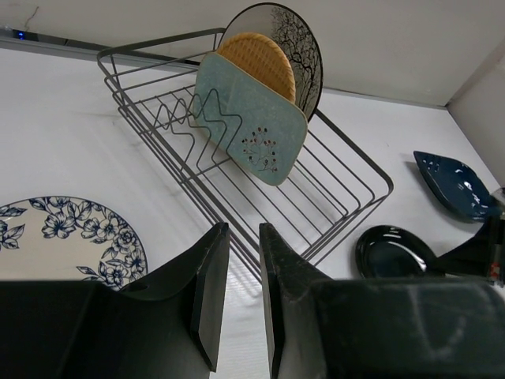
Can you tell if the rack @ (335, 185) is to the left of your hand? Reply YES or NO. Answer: NO
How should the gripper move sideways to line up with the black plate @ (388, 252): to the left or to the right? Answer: right
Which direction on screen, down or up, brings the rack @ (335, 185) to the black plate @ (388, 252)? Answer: down
